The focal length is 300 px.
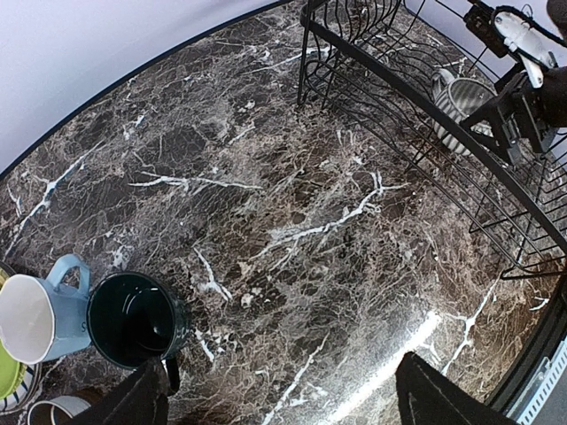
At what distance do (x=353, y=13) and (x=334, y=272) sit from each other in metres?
0.48

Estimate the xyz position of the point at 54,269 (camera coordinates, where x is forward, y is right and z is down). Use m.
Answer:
(0.222, -0.201, 0.051)

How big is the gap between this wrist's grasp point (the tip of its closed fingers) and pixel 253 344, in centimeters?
23.6

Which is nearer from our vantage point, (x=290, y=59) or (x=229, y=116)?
(x=229, y=116)

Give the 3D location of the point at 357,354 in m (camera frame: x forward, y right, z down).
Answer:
(0.311, 0.092, 0.160)

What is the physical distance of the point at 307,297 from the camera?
329mm

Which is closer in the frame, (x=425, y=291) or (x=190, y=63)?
(x=425, y=291)

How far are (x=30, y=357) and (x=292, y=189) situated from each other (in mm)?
338

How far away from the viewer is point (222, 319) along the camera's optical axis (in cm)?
31.6

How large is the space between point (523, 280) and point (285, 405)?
1.257 ft

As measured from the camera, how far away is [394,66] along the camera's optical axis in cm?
44.7

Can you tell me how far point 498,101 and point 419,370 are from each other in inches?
9.58

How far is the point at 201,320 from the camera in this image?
314 millimetres

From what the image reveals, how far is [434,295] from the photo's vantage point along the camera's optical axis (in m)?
0.34

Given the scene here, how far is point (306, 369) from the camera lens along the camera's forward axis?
304mm

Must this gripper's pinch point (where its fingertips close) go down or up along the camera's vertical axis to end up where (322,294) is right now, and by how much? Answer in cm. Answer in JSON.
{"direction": "down", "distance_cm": 3.6}

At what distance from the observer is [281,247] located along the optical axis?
13.56 inches

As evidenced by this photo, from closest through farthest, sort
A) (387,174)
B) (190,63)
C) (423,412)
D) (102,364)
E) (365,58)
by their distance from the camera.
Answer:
1. (423,412)
2. (365,58)
3. (102,364)
4. (387,174)
5. (190,63)

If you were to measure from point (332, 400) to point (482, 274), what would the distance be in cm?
26.0

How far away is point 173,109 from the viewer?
393 millimetres

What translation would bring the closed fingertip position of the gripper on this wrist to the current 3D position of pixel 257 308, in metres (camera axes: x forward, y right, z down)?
(0.230, -0.023, 0.050)

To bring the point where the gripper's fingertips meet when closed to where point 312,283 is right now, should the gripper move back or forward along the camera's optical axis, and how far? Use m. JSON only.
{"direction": "forward", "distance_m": 0.241}

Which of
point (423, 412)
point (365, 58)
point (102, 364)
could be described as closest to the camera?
point (423, 412)

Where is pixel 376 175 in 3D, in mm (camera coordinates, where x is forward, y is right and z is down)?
(380, 130, -49)

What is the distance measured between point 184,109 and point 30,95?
0.24 metres

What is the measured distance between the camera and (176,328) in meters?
0.24

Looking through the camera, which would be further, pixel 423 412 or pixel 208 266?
pixel 208 266
